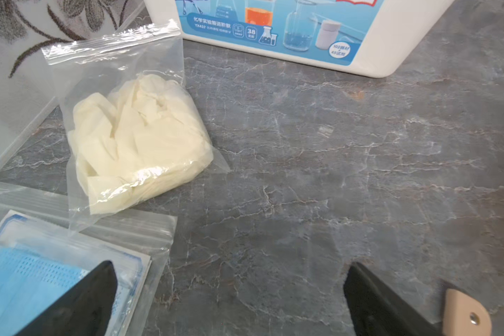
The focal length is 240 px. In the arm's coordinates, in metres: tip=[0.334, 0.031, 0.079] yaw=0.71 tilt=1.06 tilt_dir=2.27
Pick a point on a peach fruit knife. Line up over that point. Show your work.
Peach fruit knife: pixel (465, 320)
Going straight down, the gripper lands at: (226, 288)
Gap right in the image ≈ 0.147 m
Gap up in the image ≈ -0.018 m
Image right, in the arm's axes = (cos(yaw), sin(yaw)) = (cos(0.71), sin(0.71)) = (0.758, 0.652)
Image up, in the arm's axes = (-sin(yaw), cos(yaw)) = (-0.652, 0.758)
Move = gap right × image right + gap up × image up = 0.147 × (0.758, 0.652) + (-0.018) × (-0.652, 0.758) = (0.123, 0.082) m
Goal = tip + move = (0.334, 0.031) + (0.123, 0.082) = (0.457, 0.113) m
Length of the move = √(0.123² + 0.082²) = 0.148 m
Lined up before the move (within 0.02 m)? 0.148 ≥ 0.02, so no
